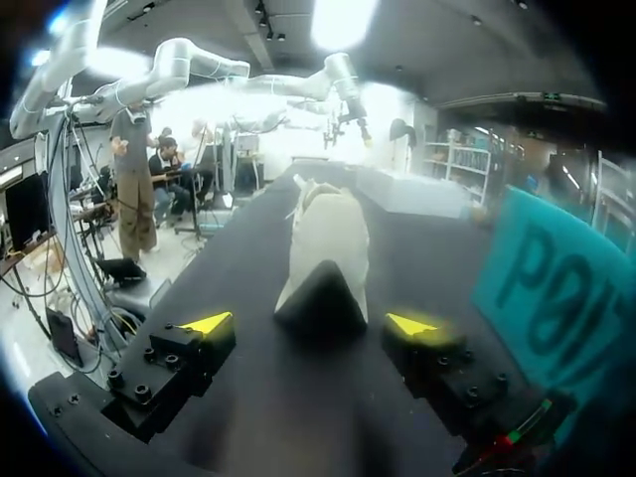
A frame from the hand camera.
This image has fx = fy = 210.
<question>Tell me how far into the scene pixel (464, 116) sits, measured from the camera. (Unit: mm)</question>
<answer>It's roughly 3179 mm from the lens.</answer>
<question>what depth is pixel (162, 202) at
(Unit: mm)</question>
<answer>It's about 2082 mm away.</answer>
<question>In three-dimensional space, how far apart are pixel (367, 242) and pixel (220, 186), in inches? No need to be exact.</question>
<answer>Approximately 90 in.</answer>
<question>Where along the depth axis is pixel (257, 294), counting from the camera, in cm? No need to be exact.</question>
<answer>Roughly 23 cm.</answer>
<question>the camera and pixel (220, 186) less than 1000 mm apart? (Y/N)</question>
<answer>N</answer>
